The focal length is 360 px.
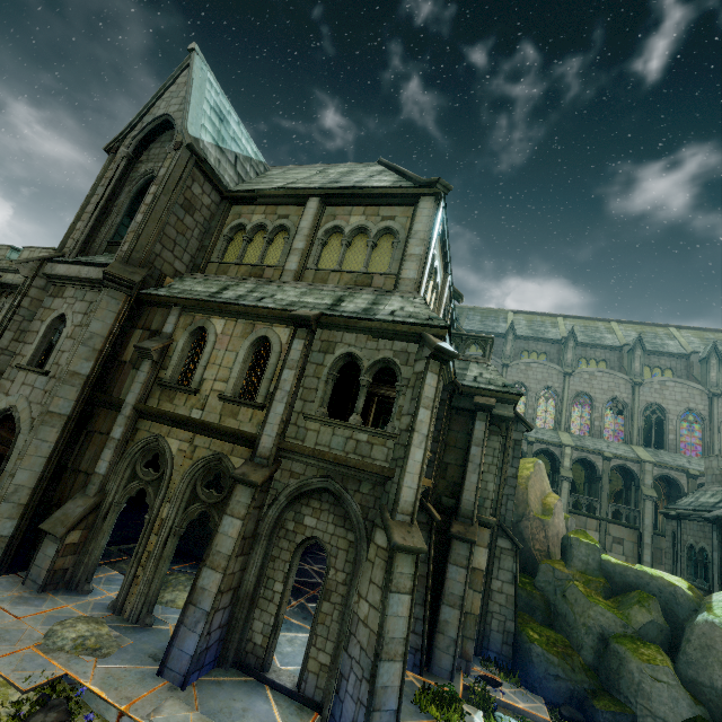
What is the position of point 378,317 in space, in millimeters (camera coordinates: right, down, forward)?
(450, -1119, 9297)

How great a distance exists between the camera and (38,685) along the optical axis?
6191 mm

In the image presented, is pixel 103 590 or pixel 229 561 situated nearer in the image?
pixel 229 561

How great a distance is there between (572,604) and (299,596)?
9214 millimetres

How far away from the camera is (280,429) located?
29.4 feet

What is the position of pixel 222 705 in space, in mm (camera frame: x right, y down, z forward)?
(-2599, 6481, 6789)

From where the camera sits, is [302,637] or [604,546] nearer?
[302,637]

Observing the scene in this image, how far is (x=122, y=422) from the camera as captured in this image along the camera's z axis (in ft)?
34.3

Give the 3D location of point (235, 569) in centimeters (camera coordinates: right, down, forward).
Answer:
(-277, 459, 796)

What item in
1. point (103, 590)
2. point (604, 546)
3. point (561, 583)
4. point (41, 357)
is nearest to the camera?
point (103, 590)

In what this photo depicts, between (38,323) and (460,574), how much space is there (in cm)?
1577

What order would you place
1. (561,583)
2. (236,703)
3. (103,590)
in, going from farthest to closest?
(561,583) > (103,590) > (236,703)

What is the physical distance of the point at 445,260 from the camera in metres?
15.0

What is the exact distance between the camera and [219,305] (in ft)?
36.3

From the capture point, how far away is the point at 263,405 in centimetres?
955

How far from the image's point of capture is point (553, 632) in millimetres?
11844

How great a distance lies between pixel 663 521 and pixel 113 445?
41271mm

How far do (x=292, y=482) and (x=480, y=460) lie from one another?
654 centimetres

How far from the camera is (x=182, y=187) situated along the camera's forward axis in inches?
512

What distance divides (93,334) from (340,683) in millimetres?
11032

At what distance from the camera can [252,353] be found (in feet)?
34.4

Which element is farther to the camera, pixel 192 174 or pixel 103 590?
pixel 192 174

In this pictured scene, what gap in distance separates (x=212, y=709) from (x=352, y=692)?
2.59 meters
